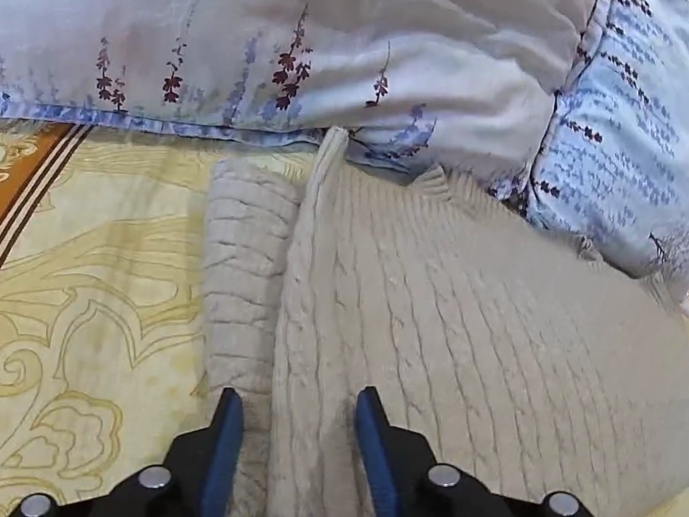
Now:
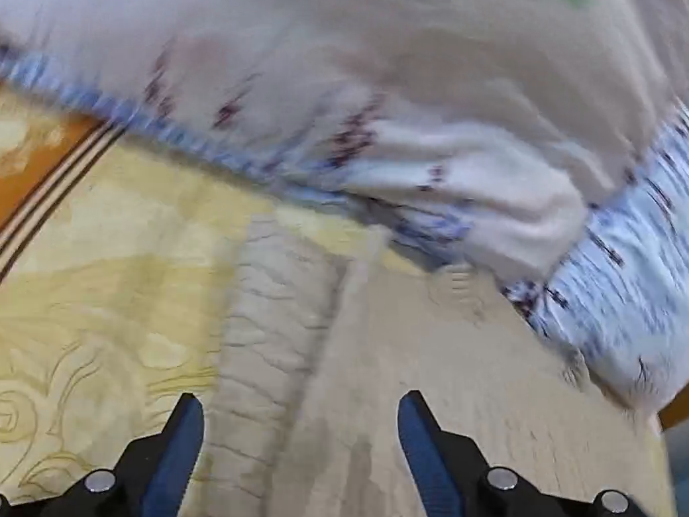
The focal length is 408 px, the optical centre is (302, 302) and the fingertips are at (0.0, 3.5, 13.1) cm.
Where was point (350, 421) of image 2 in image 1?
[334, 324]
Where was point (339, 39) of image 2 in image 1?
out of view
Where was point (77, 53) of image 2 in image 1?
[31, 76]
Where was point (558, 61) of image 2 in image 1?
out of view
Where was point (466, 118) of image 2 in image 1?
[392, 32]
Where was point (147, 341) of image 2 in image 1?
[135, 285]
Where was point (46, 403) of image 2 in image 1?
[49, 353]
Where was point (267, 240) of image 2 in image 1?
[227, 175]
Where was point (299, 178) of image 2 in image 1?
[254, 125]
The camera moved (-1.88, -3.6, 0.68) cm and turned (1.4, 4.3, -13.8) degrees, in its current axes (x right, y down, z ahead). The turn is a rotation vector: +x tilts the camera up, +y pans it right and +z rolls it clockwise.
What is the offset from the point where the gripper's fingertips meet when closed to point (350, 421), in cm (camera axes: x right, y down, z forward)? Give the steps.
In image 1: (334, 324)
Lens distortion: small
Corrected for the turn = (334, 324) rotated by (-1.4, -4.3, 13.8) degrees = (296, 337)
Shift in y = 337 - 421 = -84 px
Pixels from centre = 337 - 302 = 35 px
Depth = (focal length * move down - pixels from centre * move ahead) / shift = (408 * (-3.6) - 35 * 0.68) / (-84) = (-1468.8 - 23.8) / (-84) = -1492.6 / (-84) = 17.8 cm
Right of the camera ≈ 2.2 cm
Down from the camera ≈ 5.3 cm
From the fingertips = (right, down, depth) - fingertips = (2.2, 5.3, 17.8) - (0.0, 3.5, 13.1) = (2.2, 1.8, 4.7) cm
Between the fingers? no
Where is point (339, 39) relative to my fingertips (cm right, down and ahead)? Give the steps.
In image 1: out of view, so can't triangulate
Depth ≈ 15.3 cm
Right of the camera ≈ 1.7 cm
Down from the camera ≈ -11.7 cm
From the fingertips = (right, down, depth) - fingertips = (1.7, -11.7, 15.3) - (0.0, 3.5, 13.1) = (1.7, -15.2, 2.2) cm
Between the fingers? no
